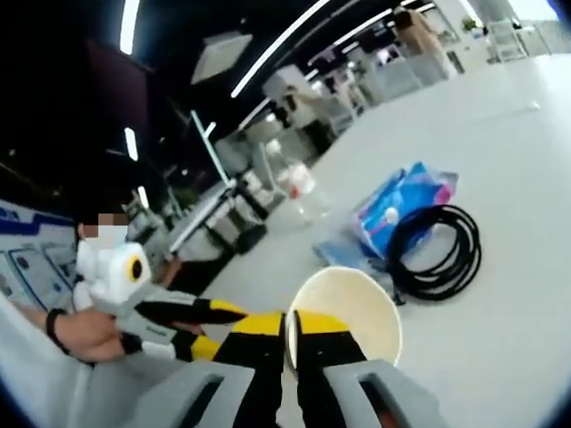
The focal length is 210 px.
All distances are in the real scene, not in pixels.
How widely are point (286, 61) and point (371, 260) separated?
160.69 inches

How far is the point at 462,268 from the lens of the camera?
5.44 inches

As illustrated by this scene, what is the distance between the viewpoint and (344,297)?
11.8 centimetres

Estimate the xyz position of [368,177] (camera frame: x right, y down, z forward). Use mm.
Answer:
(173, -75, 416)

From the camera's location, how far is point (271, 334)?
0.079 meters

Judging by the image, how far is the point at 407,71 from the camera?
2.503 ft

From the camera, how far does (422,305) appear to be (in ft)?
0.497

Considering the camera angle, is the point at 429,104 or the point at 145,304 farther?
the point at 429,104

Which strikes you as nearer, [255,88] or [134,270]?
[134,270]

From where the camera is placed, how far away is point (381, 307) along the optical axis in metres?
0.116

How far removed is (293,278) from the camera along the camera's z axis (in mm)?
320

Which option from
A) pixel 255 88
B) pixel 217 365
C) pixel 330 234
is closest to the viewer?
pixel 217 365

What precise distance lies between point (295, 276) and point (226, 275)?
23.8 cm

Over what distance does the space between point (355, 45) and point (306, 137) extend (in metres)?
1.850

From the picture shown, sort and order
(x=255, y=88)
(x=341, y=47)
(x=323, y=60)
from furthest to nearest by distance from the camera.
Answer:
(x=255, y=88)
(x=323, y=60)
(x=341, y=47)

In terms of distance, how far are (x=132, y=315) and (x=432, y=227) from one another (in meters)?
0.331

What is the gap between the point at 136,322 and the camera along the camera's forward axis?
147 millimetres

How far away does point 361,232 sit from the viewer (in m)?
0.236

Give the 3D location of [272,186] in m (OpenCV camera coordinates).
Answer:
(-0.100, -0.211, 1.642)

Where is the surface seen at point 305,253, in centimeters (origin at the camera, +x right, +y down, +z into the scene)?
(3.4, 6.6, 35.4)

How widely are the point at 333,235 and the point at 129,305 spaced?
305mm

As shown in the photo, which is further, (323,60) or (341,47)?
(323,60)

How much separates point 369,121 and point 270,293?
2.607 feet
